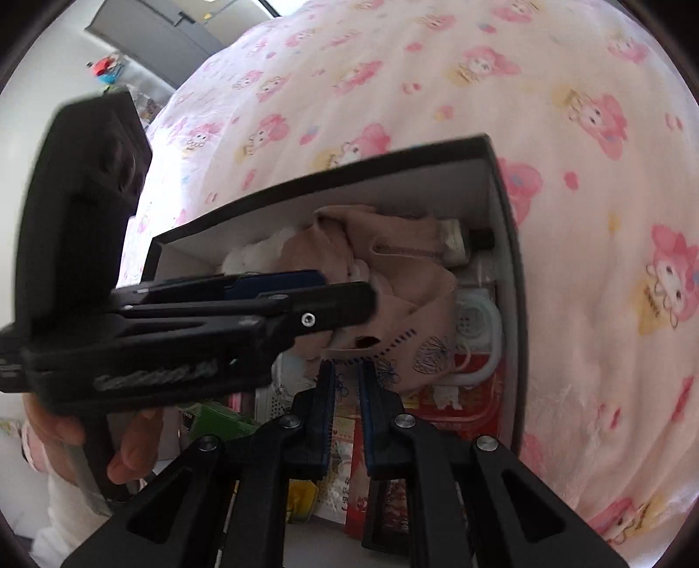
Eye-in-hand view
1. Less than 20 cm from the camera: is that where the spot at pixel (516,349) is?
Yes
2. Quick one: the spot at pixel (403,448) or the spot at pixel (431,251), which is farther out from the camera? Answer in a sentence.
Of the spot at pixel (431,251) and the spot at pixel (403,448), the more distant from the viewpoint is the spot at pixel (431,251).
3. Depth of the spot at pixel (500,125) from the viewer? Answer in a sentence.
The spot at pixel (500,125) has a depth from the camera of 17.5 cm.
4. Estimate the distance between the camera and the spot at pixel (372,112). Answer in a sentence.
The spot at pixel (372,112) is at a depth of 24.5 cm.
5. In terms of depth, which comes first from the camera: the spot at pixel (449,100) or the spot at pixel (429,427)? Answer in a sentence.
Out of the spot at pixel (449,100) and the spot at pixel (429,427), closest to the camera is the spot at pixel (429,427).
